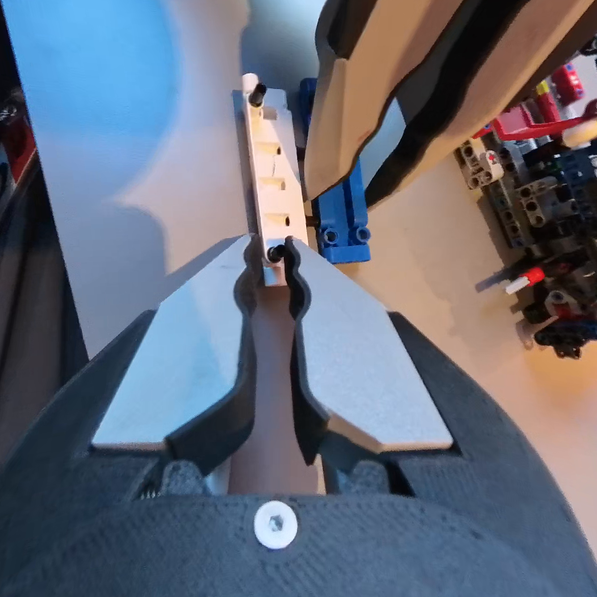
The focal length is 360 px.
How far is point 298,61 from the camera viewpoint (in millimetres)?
173

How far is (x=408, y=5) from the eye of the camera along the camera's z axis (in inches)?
3.77

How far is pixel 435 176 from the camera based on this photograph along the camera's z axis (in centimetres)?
19.9

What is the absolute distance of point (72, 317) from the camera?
139 mm

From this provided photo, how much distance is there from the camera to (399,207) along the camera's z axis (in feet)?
0.620

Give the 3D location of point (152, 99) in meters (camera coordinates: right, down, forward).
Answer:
(-0.063, -0.086, 0.146)

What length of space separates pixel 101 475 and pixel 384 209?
16.5cm

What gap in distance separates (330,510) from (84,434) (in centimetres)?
4.5

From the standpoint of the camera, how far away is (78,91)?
135mm

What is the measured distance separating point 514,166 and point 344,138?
130 mm

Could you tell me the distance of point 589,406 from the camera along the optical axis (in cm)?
22.5

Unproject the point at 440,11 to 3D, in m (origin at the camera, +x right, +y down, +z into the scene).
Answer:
(0.039, -0.081, 0.099)

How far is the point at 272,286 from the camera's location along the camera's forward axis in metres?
0.160

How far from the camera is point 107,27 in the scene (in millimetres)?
141

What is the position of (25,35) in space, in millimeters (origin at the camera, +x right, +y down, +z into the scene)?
(-108, -104, 129)

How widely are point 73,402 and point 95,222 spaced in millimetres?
90
